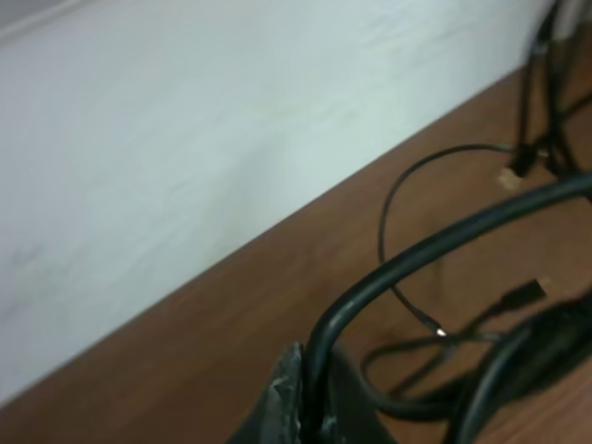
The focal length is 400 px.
Query: pixel (102, 347) vs pixel (99, 119), which is further away
Result: pixel (102, 347)
Query: From where this photo was taken, how far away is pixel (82, 373)?
Result: 22.0 inches
Query: pixel (24, 231) or pixel (67, 345) nearer to camera
Result: pixel (24, 231)
Query: How far from the camera would you say pixel (61, 385) is?
Result: 22.0 inches
Query: What's the camera depth reading for pixel (378, 186)?
Result: 24.2 inches
Query: In the actual world, pixel (24, 231) is how far from pixel (102, 347)?
Result: 8.0 inches
